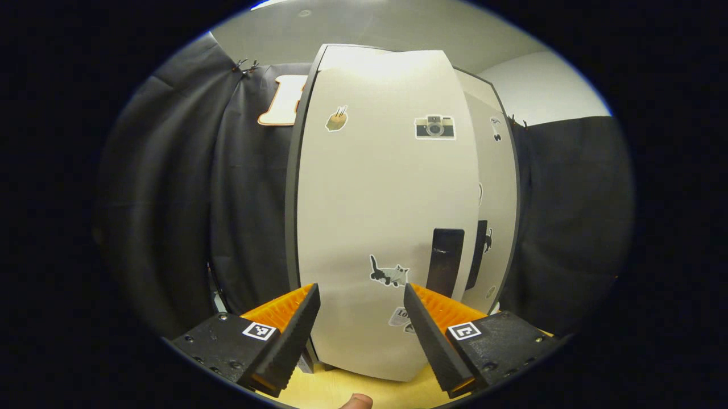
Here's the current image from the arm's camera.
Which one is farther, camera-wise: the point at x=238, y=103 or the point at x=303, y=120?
point at x=238, y=103

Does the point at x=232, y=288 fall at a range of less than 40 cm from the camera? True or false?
False.

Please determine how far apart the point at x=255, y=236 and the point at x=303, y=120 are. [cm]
52.5

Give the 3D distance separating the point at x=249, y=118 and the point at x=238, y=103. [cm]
13.0

